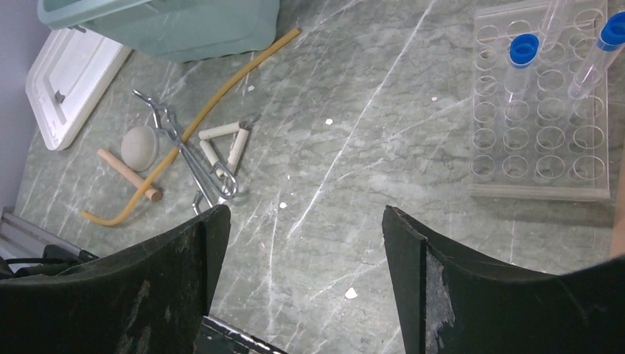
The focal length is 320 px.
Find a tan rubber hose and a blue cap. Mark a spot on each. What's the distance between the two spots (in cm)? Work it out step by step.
Tan rubber hose: at (109, 223), depth ~ 44.0 cm
Blue cap: at (524, 47), depth ~ 17.2 cm
Difference in the image plane ~ 42.4 cm
Depth difference = 44.0 - 17.2 = 26.8 cm
Distance = sqrt(difference in the image plane**2 + depth difference**2) = sqrt(42.4**2 + 26.8**2) = 50.2 cm
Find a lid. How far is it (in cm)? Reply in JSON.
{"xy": [81, 58], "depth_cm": 54.9}
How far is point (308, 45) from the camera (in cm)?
33.7
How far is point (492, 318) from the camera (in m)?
0.06
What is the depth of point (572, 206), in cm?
21.6
